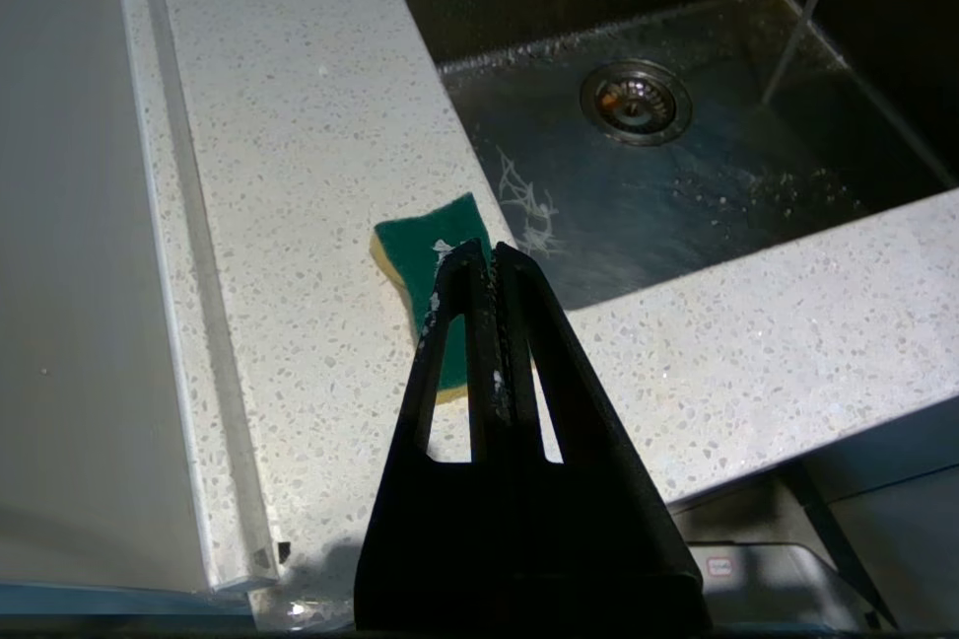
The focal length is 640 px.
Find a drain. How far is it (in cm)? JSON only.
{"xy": [636, 103], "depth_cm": 65.5}
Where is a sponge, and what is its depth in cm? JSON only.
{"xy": [413, 241], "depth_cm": 31.0}
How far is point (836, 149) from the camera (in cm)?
62.0
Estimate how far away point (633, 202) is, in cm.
59.6
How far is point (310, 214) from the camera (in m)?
0.34
